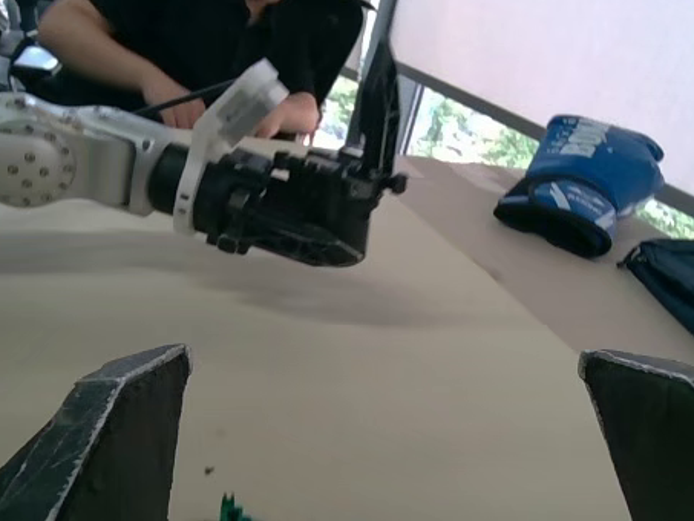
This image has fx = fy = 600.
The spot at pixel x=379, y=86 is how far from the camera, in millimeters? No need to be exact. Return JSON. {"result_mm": 367}
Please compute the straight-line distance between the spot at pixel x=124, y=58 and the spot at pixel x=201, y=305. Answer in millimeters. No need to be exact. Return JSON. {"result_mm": 694}
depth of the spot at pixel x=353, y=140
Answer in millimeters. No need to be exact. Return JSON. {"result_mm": 394}
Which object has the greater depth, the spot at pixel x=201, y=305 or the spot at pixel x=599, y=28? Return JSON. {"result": "spot at pixel x=599, y=28"}
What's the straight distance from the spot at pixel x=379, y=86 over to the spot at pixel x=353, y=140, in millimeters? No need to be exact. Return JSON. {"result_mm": 41}
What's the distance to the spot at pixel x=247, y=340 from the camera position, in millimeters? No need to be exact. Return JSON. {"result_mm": 357}
